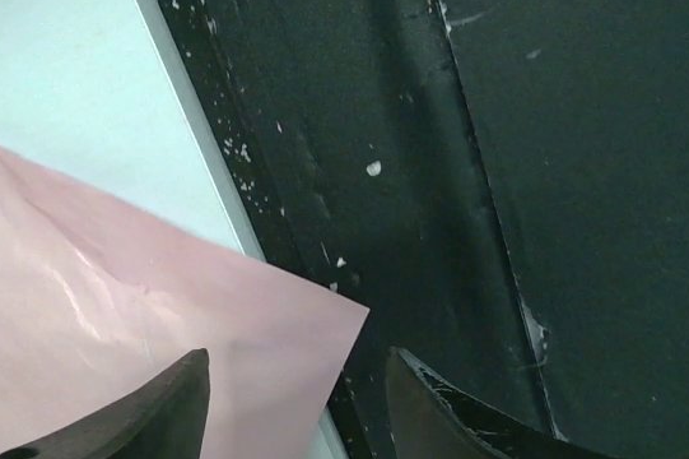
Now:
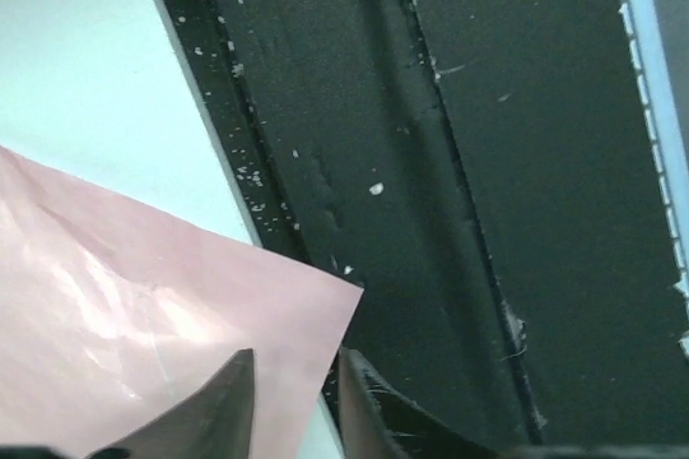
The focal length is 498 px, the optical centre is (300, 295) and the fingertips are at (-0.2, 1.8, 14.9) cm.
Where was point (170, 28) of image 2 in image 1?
out of view
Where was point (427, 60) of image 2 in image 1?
[436, 8]
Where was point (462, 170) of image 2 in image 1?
[477, 146]
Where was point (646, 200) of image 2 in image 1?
out of view
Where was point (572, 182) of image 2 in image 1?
[616, 162]
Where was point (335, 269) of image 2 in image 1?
[327, 264]
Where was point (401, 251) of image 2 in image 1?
[402, 242]
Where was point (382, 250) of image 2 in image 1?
[380, 241]
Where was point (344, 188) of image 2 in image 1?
[335, 167]
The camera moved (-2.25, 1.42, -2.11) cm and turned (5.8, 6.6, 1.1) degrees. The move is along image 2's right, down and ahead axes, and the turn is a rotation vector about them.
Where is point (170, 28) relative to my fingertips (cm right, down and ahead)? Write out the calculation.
Same point in image 1: out of view, so can't triangulate
Estimated depth ≈ 16.7 cm
Right of the camera = (x − centre x) × depth ÷ focal length = (170 − 300) × 16.7 ÷ 498 = -4.4 cm
Down from the camera = (y − centre y) × depth ÷ focal length = (28 − 295) × 16.7 ÷ 498 = -9.0 cm
From the fingertips = (right, down, depth) − fingertips = (-4.4, -9.0, 16.7) − (-0.2, 1.8, 14.9) = (-4.2, -10.8, 1.8) cm
Between the fingers? no
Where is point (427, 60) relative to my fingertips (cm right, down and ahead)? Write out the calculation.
Same point in image 1: (436, 8)
Lens distortion: small
Without the rotation = (436, 8) rotated by (-5.8, -6.6, -1.1) degrees = (366, 75)
Parallax in x = 366 − 427 = -61 px
Pixels from centre = 366 − 300 = 66 px
Depth = (focal length × move right − pixels from centre × move ahead) ÷ parallax = (498 × (-2.25) − 66 × (-2.11)) ÷ (-61) = (-1120.5 − (-139.26)) ÷ (-61) = -981.24 ÷ (-61) = 16.1 cm
Right of the camera = (x − centre x) × depth ÷ focal length = (427 − 300) × 16.1 ÷ 498 = 4.1 cm
Down from the camera = (y − centre y) × depth ÷ focal length = (60 − 295) × 16.1 ÷ 498 = -7.6 cm
From the fingertips = (right, down, depth) − fingertips = (4.1, -7.6, 16.1) − (-0.2, 1.8, 14.9) = (4.3, -9.4, 1.2) cm
Between the fingers? no
